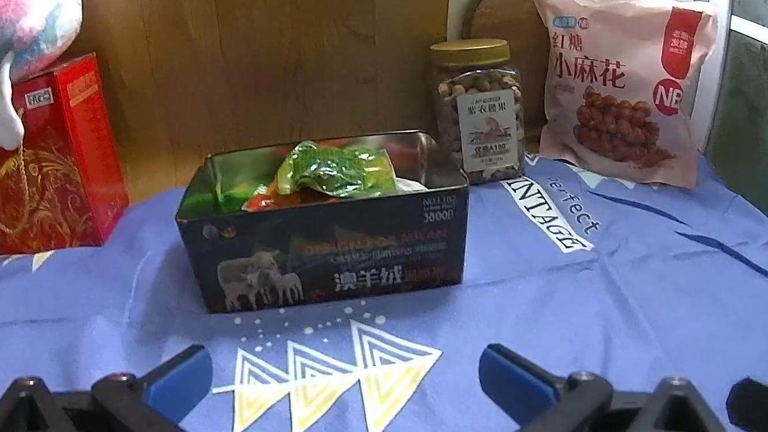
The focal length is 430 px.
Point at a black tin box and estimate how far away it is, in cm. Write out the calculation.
Location: (329, 251)
Endpoints: (181, 239), (468, 202)
Size in pixels = sqrt((468 - 181)^2 + (239 - 202)^2) = 289 px
Physical size ≈ 20.0 cm
Distance = focal length * physical size / size in pixels = 430 * 20.0 / 289 = 29.8 cm
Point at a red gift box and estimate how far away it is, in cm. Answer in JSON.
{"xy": [37, 165], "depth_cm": 34.5}
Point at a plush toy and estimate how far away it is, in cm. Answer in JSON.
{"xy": [20, 22], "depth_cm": 25.0}
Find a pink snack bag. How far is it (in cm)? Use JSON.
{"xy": [627, 85], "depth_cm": 38.2}
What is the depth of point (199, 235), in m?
0.276
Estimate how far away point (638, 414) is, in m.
0.073
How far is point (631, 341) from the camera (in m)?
0.256
